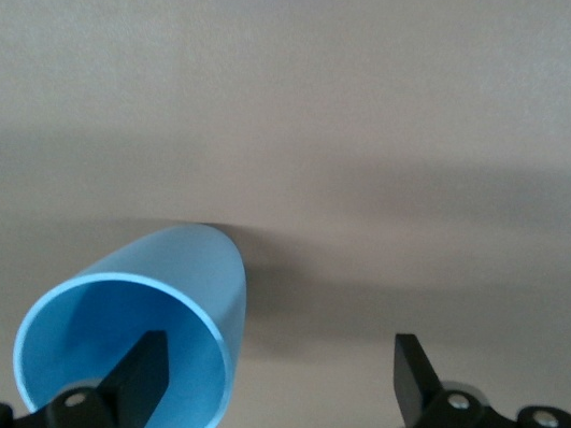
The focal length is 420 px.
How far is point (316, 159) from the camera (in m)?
0.235
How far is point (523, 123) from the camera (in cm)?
22.8
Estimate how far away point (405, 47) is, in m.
0.221
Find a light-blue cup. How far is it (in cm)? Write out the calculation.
Location: (176, 281)
Endpoints: (30, 310), (239, 351)
Apparent size = √((239 - 30)² + (351 - 310)²) = 213 px
Real size ≈ 7.5 cm
Depth = focal length · real size / apparent size = 420 · 7.5 / 213 = 14.8 cm
